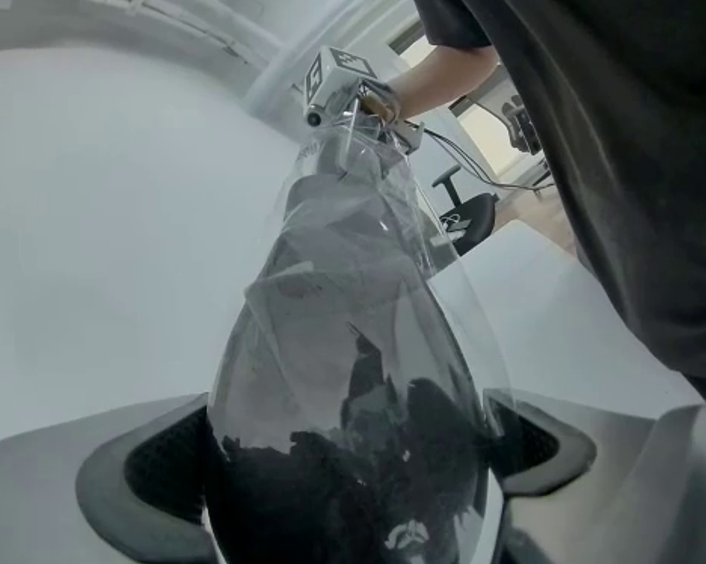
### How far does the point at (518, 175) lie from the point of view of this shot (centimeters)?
roughly 174.1 cm

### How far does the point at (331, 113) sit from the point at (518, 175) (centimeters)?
roughly 232.0 cm

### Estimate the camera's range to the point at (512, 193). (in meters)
roughly 1.823 m

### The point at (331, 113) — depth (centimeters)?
roughly 22.4 cm

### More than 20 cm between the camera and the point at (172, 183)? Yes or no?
yes

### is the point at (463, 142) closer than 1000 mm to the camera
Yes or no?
no

